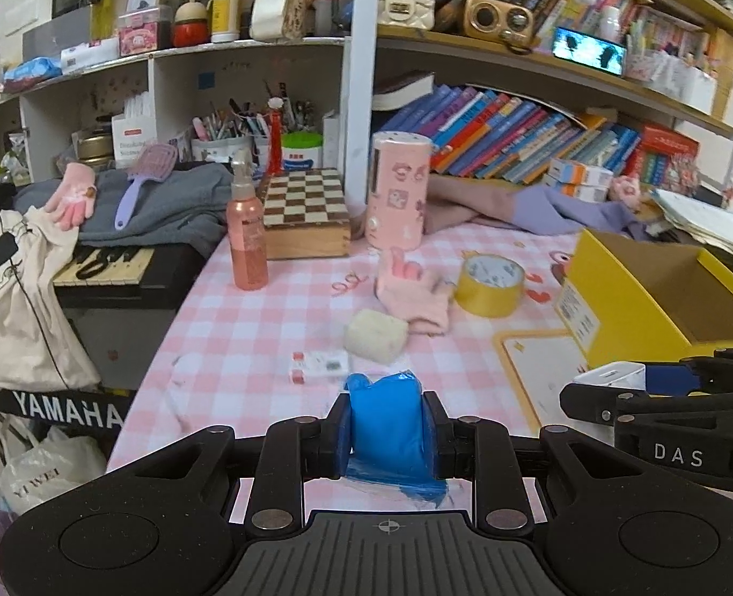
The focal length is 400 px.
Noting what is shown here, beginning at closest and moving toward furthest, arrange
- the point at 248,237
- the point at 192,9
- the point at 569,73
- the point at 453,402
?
1. the point at 453,402
2. the point at 248,237
3. the point at 192,9
4. the point at 569,73

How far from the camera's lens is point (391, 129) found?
758 millimetres

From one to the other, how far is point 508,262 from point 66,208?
2.364 feet

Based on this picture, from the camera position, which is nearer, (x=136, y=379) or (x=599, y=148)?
(x=599, y=148)

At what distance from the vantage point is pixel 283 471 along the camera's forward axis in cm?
7.6

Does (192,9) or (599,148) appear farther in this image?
(599,148)

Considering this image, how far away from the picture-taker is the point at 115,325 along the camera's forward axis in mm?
985

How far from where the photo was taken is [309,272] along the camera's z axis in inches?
20.91

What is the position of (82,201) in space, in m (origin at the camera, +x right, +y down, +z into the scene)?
(-0.494, -0.168, 0.554)

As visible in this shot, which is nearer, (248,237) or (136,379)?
(248,237)

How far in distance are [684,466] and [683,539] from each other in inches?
2.94

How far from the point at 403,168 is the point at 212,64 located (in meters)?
0.678

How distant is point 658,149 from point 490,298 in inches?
29.85

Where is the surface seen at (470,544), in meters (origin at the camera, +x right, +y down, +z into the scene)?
(0.016, 0.039, 0.053)

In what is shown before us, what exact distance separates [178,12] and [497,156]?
72.3 centimetres

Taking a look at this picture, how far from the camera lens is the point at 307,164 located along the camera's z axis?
0.777m

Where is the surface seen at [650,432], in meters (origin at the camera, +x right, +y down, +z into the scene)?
(0.098, 0.047, 0.108)

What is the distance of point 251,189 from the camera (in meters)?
0.429

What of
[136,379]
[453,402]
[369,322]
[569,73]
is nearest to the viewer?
[453,402]

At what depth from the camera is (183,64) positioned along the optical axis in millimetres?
731

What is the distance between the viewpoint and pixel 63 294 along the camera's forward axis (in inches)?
18.58

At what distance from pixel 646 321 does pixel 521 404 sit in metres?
0.145

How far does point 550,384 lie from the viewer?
0.376 metres
